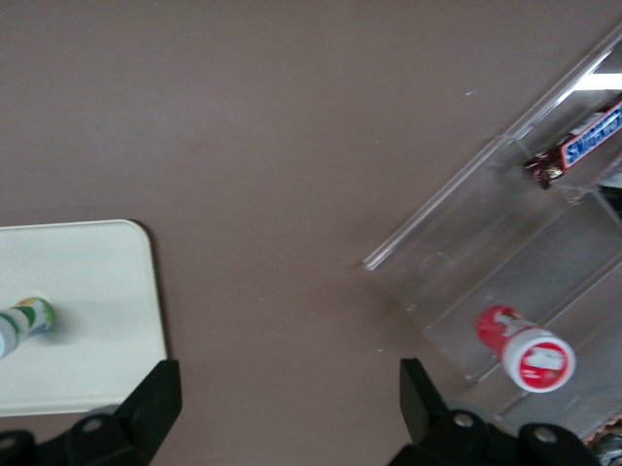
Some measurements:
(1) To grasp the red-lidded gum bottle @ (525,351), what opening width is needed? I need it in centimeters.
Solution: Looks like 5.3 cm.
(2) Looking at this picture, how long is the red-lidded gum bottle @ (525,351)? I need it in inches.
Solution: 4.2 in end to end.
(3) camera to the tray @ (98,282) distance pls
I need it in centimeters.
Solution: Around 49.5 cm.
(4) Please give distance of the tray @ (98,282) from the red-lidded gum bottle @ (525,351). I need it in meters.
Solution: 0.503 m or so.
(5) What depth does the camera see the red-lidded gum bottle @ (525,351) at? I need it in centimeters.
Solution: 32.3 cm from the camera.
